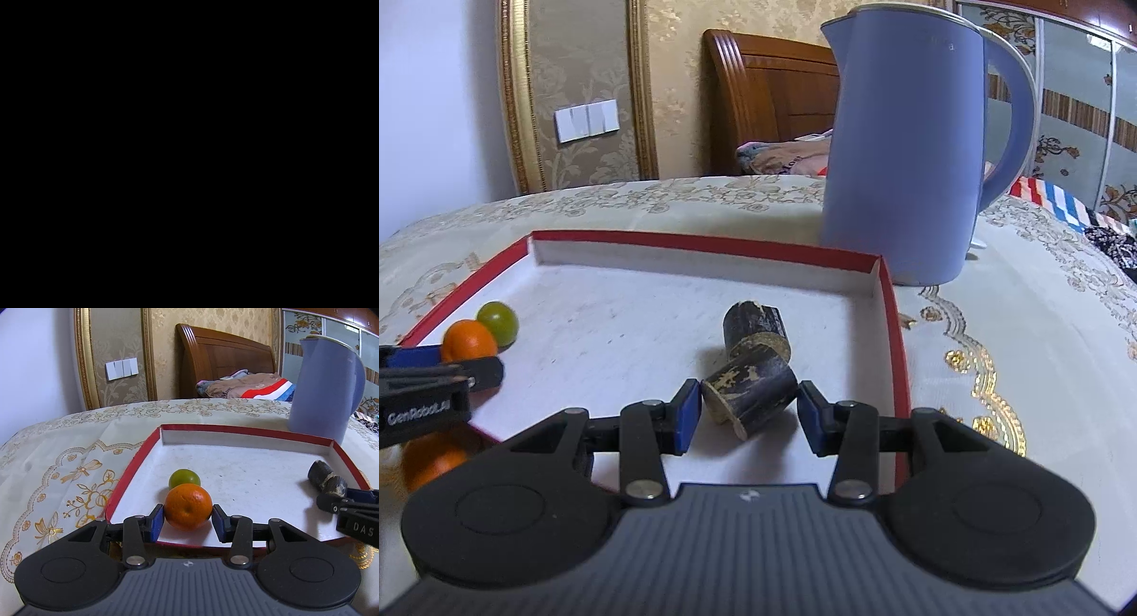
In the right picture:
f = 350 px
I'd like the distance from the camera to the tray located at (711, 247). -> 10.4 inches.
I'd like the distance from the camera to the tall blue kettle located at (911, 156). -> 9.2 inches.
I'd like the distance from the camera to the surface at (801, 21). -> 43.2 inches.
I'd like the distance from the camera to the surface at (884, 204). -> 10.3 inches.
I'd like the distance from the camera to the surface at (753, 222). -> 14.8 inches.
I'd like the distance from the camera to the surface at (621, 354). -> 8.2 inches.
